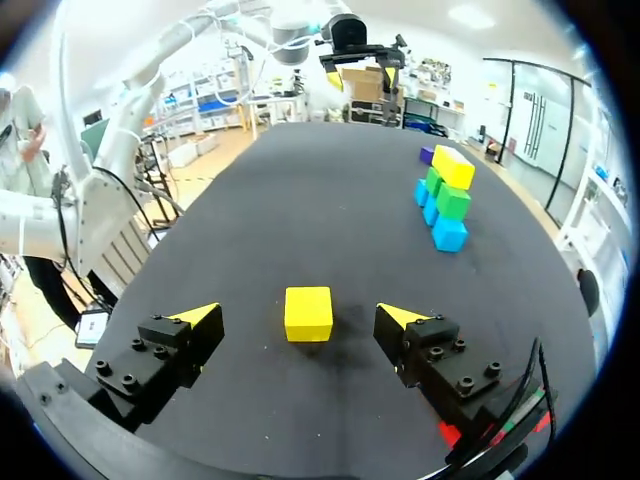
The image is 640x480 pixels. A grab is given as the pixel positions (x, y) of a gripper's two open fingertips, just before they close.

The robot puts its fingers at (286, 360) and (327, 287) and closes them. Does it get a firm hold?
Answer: Yes

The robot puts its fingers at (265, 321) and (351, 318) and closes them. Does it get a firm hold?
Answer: Yes

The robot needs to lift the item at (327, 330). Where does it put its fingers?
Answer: [[274, 321], [343, 320]]

